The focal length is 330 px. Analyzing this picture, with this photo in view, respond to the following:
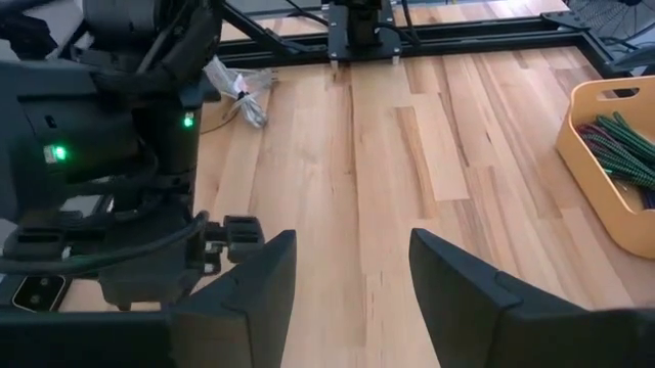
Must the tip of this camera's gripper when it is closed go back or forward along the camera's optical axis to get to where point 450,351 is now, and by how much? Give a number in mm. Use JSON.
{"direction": "back", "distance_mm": 30}

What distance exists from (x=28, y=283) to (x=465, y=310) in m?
0.42

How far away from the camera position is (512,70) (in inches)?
21.28

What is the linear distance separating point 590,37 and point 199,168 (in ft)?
2.17

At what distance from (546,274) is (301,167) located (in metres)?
0.31

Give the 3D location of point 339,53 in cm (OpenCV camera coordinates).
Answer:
(2.4, -23.0, 57.5)

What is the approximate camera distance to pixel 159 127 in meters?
0.21

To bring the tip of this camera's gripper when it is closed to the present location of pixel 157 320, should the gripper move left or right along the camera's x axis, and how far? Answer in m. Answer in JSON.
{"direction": "left", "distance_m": 0.028}

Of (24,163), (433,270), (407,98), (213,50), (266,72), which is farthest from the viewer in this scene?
(266,72)

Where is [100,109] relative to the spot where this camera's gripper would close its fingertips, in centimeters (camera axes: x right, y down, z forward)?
(-13.1, -5.9, 6.7)

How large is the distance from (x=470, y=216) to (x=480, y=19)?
1.492ft

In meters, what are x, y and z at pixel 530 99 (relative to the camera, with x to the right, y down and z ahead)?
(0.308, -0.129, 0.493)

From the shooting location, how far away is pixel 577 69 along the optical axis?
527 mm

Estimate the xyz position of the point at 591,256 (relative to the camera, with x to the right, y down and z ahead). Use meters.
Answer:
(0.276, 0.073, 0.341)

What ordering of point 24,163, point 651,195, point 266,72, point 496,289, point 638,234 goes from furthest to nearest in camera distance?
1. point 266,72
2. point 651,195
3. point 638,234
4. point 24,163
5. point 496,289

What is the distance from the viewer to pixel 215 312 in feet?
0.18

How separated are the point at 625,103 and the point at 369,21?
0.37 m

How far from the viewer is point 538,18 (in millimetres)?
593

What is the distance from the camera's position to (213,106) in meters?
0.50

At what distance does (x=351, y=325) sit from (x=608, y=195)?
0.967 feet

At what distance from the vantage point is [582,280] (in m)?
0.33

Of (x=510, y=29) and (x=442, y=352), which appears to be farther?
(x=510, y=29)

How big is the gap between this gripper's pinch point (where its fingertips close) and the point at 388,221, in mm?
287

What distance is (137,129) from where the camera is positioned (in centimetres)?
20.7

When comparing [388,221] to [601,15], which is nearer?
[388,221]

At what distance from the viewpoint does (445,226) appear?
37.7 cm
